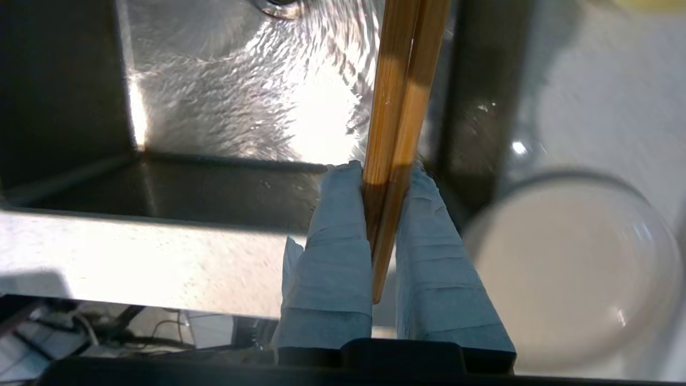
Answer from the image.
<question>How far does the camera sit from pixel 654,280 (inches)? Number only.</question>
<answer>11.6</answer>
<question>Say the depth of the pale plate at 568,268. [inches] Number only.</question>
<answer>12.5</answer>
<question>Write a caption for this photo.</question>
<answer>A gripper with blue-wrapped fingers holds wooden chopsticks over a wet metal sink.</answer>
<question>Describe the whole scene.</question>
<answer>Seen from above, a gripper with light blue wrapped fingers holds a pair of wooden chopsticks at the edge of a metal sink with rippling water in it. A round pale dish sits on the light countertop to the right. Some cables are visible below the counter's edge at the lower left.</answer>
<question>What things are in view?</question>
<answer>A metal sink with water in it, a pair of wooden chopsticks, two blue-wrapped gripper fingers, a pale countertop, a round pale dish and some cables.</answer>
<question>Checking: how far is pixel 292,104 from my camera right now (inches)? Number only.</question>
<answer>20.3</answer>
